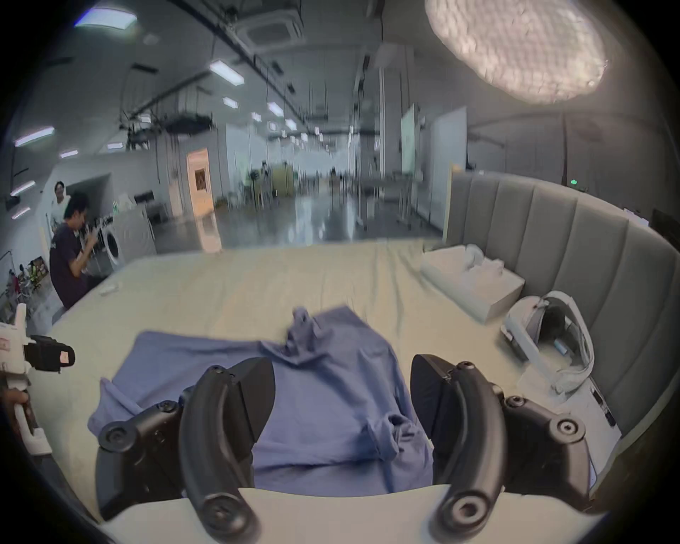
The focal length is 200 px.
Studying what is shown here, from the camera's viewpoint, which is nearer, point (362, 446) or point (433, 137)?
point (362, 446)

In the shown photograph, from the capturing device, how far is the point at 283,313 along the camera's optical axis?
475 mm

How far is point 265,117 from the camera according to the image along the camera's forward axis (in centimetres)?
534.2

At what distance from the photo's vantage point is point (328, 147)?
19.968 ft

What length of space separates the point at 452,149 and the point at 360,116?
5064mm

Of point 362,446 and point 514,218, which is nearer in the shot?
point 362,446

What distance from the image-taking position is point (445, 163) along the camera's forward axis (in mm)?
2482

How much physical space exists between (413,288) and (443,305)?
10.3 centimetres

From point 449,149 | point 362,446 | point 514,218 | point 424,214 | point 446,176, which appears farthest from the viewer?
point 424,214

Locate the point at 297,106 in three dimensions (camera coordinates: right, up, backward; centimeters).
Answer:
(-145.5, 572.6, -533.5)

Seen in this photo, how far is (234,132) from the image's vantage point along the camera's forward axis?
5309 millimetres

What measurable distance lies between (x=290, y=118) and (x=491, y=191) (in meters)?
7.415

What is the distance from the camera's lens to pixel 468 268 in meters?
0.489

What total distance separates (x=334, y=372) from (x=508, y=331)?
37.8 cm

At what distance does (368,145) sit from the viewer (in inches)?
238.71

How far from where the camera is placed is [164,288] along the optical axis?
0.573 meters

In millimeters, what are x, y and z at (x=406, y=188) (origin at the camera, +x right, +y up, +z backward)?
(1117, 1405, -3072)

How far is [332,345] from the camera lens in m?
0.350

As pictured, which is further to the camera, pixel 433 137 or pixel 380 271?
pixel 433 137

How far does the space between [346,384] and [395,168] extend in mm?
5995

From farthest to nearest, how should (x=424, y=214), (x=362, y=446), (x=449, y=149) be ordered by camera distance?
1. (x=424, y=214)
2. (x=449, y=149)
3. (x=362, y=446)

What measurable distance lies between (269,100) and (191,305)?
308.34 inches

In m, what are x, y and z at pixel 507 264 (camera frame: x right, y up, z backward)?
(0.551, 0.025, -0.515)
